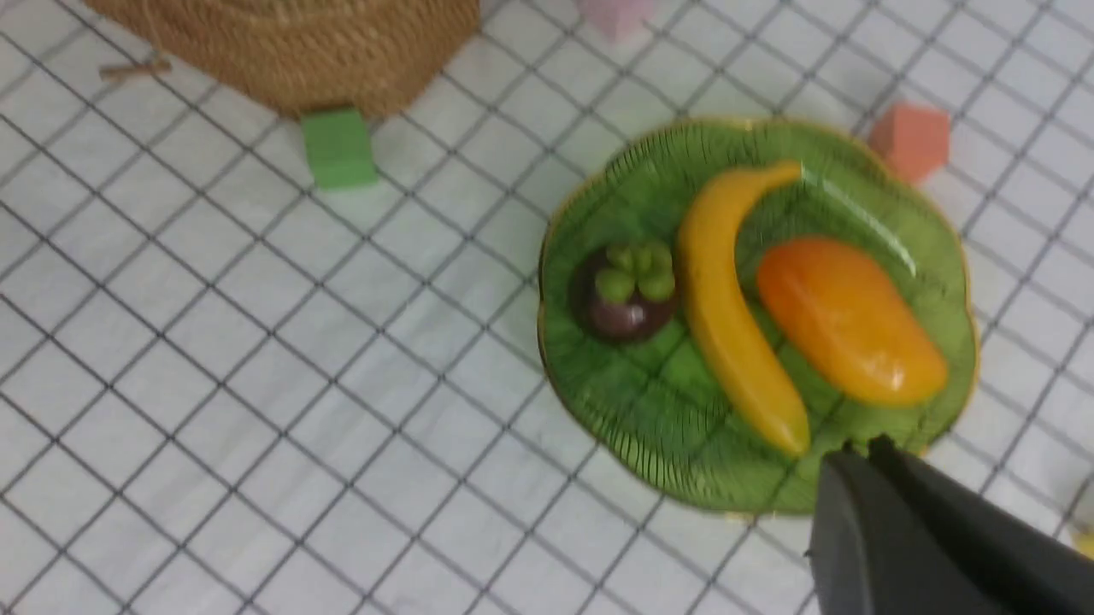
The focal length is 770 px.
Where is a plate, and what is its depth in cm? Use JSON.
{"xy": [639, 394], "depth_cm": 45.8}
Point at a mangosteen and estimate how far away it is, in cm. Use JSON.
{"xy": [625, 278], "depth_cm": 42.0}
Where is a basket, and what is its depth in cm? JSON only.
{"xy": [313, 54], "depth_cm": 41.1}
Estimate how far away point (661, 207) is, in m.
0.486
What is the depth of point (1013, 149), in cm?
52.9
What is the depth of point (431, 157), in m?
0.515
